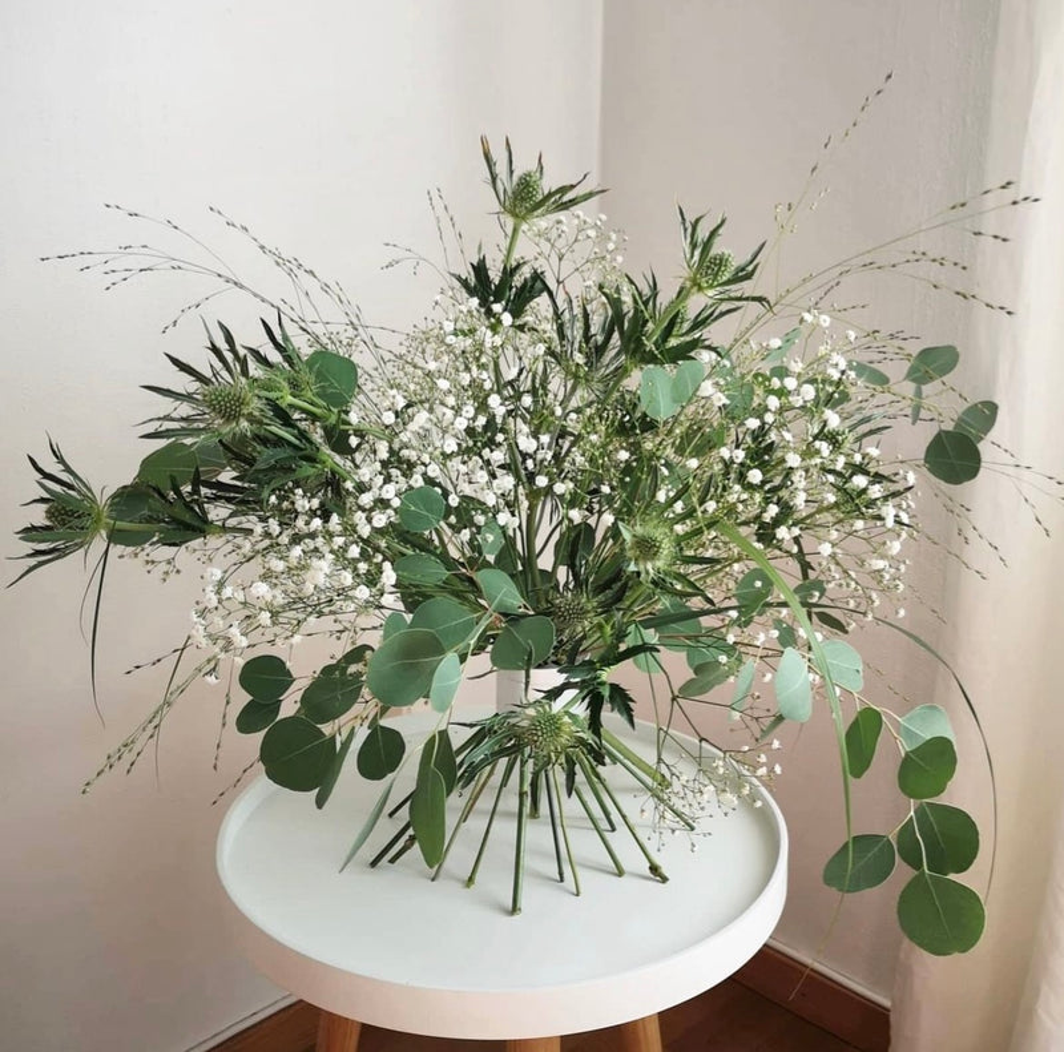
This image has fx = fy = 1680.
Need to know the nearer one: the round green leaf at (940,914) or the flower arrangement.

the round green leaf

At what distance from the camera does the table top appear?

1128 mm

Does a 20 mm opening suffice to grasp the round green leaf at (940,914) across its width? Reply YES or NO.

NO

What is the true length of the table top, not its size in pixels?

367 mm

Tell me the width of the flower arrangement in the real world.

588 mm

